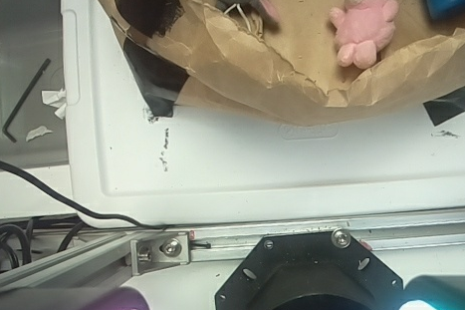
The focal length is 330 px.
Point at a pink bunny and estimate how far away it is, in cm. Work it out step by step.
Position in the image: (365, 27)
Edges: (344, 5), (398, 9)
Span in the image = √((398 − 344)² + (9 − 5)²) = 54 px
Actual span ≈ 4.2 cm
Distance from the camera = focal length × actual span ÷ span in the image = 330 × 4.2 ÷ 54 = 25.7 cm
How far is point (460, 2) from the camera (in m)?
0.239
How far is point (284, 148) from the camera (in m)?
0.293
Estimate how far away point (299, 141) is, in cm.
29.1
